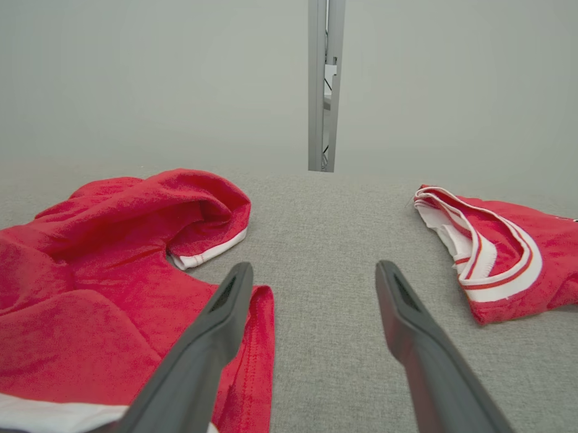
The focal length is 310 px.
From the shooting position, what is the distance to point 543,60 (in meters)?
0.532

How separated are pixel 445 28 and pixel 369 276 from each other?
1.812 feet

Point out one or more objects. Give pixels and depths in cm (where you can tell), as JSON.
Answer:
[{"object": "garment", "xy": [87, 286]}, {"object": "jersey", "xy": [557, 267], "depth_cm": 21.6}]

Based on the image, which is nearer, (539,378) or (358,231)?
(539,378)

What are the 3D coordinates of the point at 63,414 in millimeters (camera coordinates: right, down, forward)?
(-111, 98, 151)

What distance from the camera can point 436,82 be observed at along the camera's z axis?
599 mm

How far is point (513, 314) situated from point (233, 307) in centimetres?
21.6

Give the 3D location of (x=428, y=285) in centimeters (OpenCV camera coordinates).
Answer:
(11.3, 5.6, 23.9)

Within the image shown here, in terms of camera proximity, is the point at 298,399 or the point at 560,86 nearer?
the point at 298,399

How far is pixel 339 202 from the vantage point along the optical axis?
36.6 cm

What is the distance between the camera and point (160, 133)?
79.6cm

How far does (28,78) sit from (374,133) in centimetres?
87.2

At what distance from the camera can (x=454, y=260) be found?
0.237 metres

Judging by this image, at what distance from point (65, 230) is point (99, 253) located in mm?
29

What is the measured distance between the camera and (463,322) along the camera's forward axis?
0.686 feet

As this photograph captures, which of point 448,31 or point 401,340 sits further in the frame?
point 448,31

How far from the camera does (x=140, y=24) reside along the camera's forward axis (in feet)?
2.173

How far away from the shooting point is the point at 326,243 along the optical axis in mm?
290
